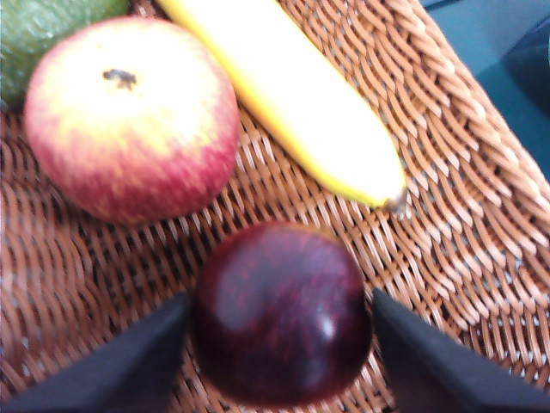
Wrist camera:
Prompt: Compute the norm of the vector from the basket at pixel (447, 172) to the green fruit at pixel (43, 26). Measure in centimetres. Tell me briefly.
Response: The distance is about 16.3 centimeters.

Prompt: How far away from the viewer does the red-yellow apple at pixel (130, 116) sit? Measure in centimetres. Tell me briefly.
Response: The depth is 11.6 centimeters.

Prompt: Give me the depth of the banana at pixel (292, 95). Measure in centimetres. Tell me briefly.
Response: That's 15.4 centimeters.

Prompt: Which one is closer to the lens, the plum at pixel (279, 314) or the green fruit at pixel (43, 26), in this image? Tell me briefly.
Response: That's the plum.

